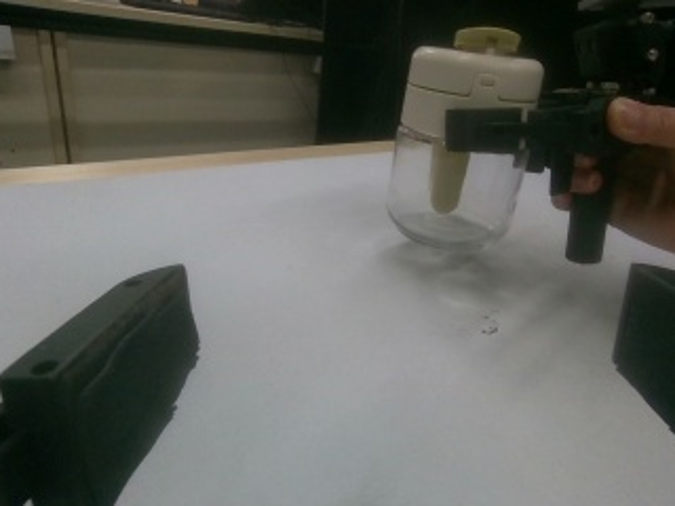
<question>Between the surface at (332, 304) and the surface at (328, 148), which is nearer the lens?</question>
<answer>surface at (332, 304)</answer>
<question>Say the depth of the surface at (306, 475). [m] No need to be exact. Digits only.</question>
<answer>0.17</answer>
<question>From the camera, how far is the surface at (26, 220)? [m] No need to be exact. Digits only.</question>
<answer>0.31</answer>
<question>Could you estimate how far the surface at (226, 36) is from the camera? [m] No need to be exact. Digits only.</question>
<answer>1.48</answer>
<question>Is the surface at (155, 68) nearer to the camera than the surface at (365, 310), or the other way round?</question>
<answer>surface at (365, 310)</answer>
